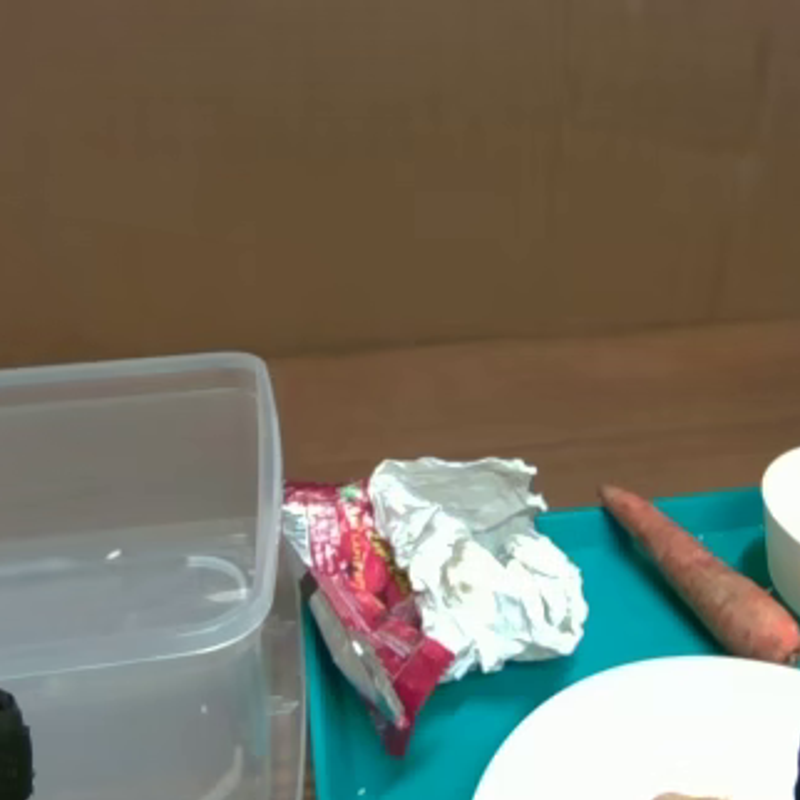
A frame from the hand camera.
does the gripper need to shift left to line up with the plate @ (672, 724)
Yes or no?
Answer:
No.
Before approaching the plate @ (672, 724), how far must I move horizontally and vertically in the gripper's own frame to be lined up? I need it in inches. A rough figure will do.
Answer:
Right: 4in, then down: 6in.
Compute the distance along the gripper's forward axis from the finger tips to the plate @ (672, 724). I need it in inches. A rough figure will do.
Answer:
6in.
